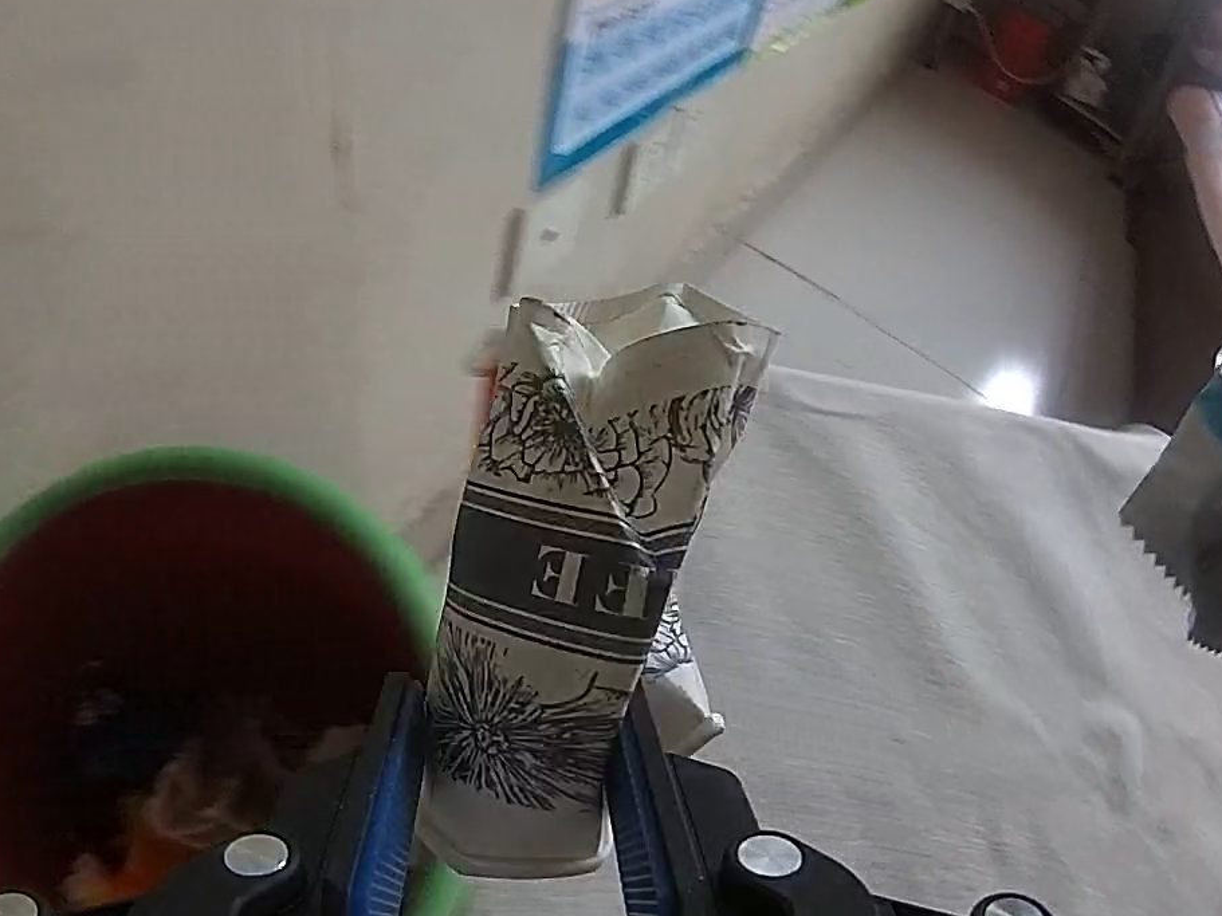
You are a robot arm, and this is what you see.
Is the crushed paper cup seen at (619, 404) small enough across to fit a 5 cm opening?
yes
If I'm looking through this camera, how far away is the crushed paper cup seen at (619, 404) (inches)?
I'd say 4.3 in.
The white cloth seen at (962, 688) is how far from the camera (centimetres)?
I'd say 33.6 cm.
